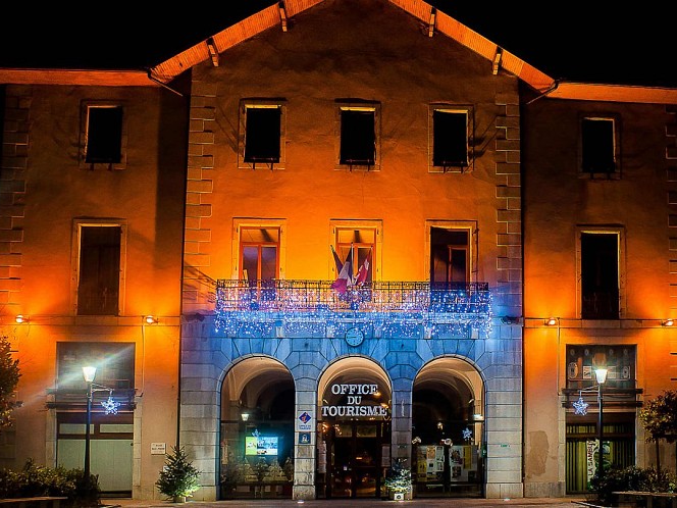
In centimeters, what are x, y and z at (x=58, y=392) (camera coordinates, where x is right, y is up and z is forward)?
(-827, -408, 3152)

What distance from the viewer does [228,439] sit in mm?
31888

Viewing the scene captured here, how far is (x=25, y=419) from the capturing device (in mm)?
31426

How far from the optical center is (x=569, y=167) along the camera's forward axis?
32.9 meters

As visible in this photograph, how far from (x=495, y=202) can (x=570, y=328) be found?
4.46 metres

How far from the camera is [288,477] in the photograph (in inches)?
1251

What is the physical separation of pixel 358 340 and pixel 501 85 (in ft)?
29.7

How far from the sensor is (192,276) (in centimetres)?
3174

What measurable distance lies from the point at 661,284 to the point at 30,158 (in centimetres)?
1970

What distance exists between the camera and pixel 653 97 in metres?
33.0

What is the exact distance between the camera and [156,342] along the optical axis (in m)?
31.8

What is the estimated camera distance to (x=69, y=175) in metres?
32.4

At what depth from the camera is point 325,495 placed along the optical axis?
31767 mm

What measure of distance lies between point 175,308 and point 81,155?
5.54m

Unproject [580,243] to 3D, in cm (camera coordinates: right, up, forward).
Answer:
(743, 33, 3266)

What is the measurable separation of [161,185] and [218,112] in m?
2.81

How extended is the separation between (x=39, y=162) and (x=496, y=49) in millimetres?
14297

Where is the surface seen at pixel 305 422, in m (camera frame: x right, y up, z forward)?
(-0.98, -4.99, 31.52)
